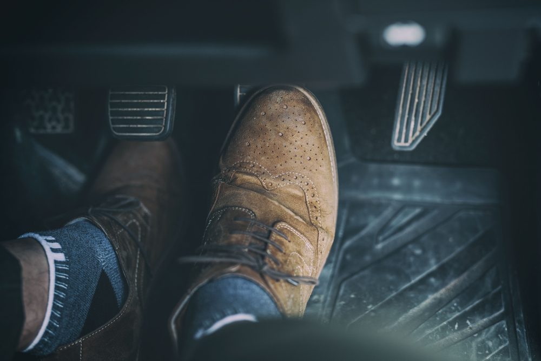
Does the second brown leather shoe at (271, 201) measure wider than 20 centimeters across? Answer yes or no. no
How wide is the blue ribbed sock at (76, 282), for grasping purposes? 9.6 centimeters
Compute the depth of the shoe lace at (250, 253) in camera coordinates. 52.1 centimeters
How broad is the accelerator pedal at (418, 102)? 4.3 centimeters
